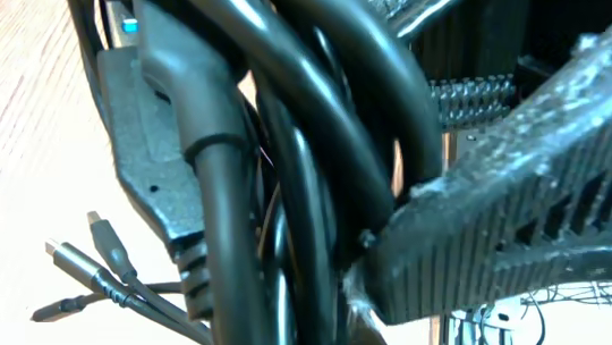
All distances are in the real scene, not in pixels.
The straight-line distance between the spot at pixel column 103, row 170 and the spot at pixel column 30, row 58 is 6.8 inches.
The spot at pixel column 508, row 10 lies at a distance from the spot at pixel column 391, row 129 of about 2.3 inches.
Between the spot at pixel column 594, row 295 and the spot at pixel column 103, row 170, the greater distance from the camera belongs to the spot at pixel column 594, row 295.
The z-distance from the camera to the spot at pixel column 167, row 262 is 13.8 inches.
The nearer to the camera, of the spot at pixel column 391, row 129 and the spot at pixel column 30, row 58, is the spot at pixel column 391, row 129.
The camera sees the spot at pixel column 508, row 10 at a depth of 3.6 inches.
